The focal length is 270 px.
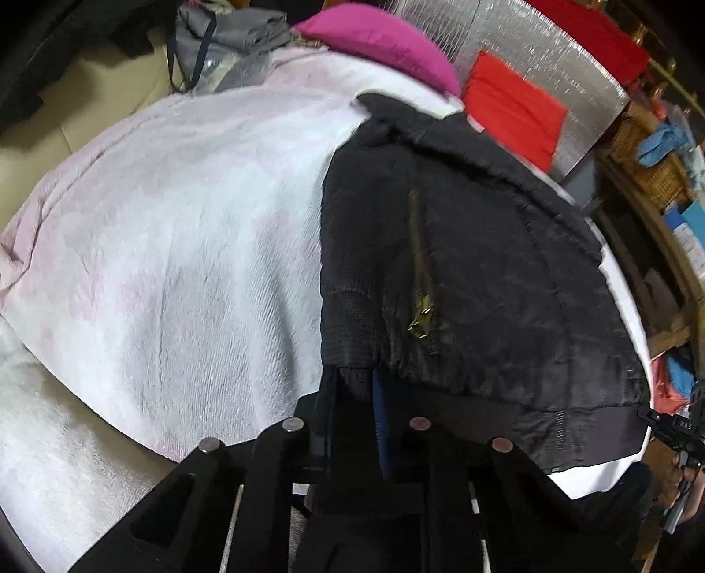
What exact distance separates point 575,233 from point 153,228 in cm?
55.9

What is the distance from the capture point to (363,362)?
120 mm

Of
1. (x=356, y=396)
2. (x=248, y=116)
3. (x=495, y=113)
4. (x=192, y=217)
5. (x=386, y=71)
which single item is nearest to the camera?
(x=356, y=396)

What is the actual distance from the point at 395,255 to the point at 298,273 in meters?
0.07

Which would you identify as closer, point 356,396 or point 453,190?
point 356,396

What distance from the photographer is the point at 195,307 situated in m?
0.16

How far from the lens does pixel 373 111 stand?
28.6cm

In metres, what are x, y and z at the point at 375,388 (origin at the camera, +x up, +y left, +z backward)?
(-0.032, -0.009, -0.100)

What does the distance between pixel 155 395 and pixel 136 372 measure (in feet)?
0.07

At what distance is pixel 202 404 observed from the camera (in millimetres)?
138

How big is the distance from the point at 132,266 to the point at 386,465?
21.0 cm

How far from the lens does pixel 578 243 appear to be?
0.33m

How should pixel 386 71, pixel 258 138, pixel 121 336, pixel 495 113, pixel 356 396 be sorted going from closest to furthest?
pixel 356 396 < pixel 121 336 < pixel 258 138 < pixel 386 71 < pixel 495 113

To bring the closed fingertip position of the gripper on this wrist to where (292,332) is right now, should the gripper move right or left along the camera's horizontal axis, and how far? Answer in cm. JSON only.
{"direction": "left", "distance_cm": 3.6}

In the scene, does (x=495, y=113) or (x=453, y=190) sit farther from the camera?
(x=495, y=113)

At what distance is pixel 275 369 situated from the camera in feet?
0.50

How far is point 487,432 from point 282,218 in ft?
0.69

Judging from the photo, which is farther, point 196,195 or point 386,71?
point 386,71

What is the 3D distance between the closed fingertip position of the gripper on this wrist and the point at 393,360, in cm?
2.3

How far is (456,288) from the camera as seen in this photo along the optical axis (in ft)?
0.60

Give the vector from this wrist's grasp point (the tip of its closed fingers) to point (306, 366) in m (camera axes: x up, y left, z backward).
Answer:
(-0.004, 0.027, -0.028)

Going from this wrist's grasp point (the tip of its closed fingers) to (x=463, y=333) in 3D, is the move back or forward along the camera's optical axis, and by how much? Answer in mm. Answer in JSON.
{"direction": "forward", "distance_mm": 32}

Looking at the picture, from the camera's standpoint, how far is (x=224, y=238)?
182 mm

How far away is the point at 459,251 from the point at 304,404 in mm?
179

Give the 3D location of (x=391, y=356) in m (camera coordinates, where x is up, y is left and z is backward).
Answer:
(-0.027, -0.020, -0.135)

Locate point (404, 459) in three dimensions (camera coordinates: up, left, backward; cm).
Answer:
(-4.5, -1.5, -6.7)

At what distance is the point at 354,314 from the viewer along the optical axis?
0.13 meters
